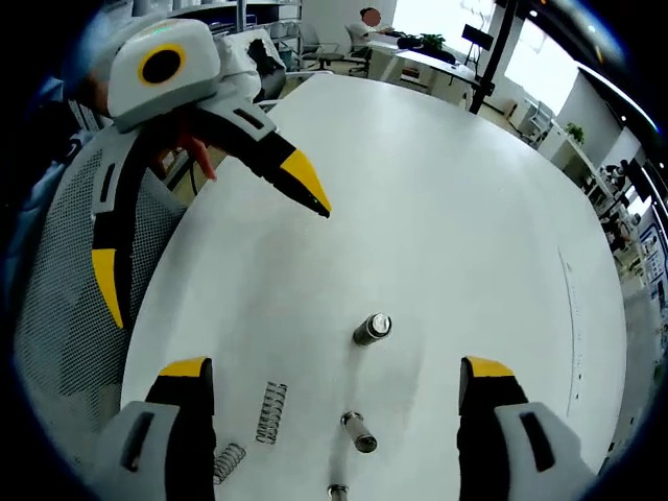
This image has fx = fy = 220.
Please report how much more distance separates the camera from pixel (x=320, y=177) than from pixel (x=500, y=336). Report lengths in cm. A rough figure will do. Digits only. 7
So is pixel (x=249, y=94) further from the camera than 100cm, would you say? nope
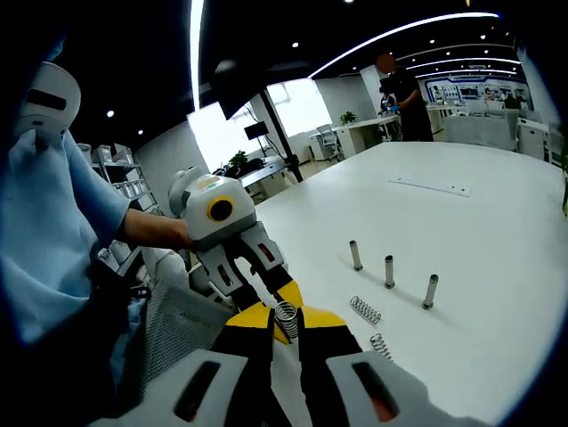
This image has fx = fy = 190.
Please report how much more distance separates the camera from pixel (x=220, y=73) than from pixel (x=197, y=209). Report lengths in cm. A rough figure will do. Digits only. 78
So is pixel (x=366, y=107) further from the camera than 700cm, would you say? nope
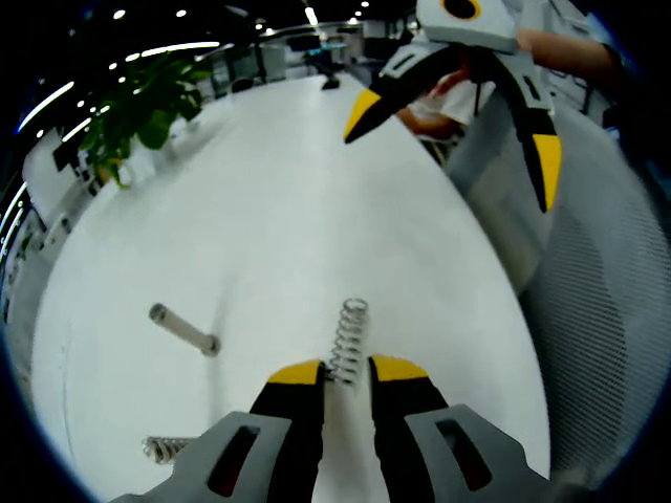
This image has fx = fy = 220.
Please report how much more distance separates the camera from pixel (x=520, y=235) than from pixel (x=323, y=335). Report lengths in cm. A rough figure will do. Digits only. 2
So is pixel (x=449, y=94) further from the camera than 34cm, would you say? yep
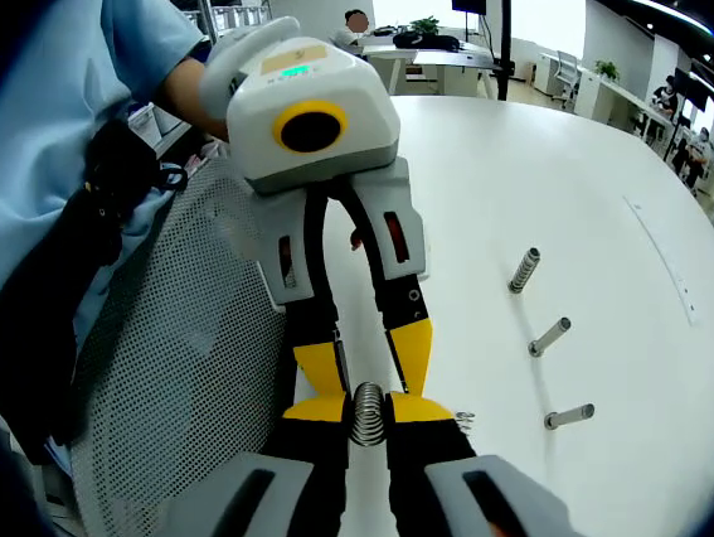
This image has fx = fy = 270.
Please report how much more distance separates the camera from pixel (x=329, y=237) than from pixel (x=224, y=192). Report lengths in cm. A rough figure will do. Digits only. 9
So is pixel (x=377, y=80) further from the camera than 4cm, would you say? yep
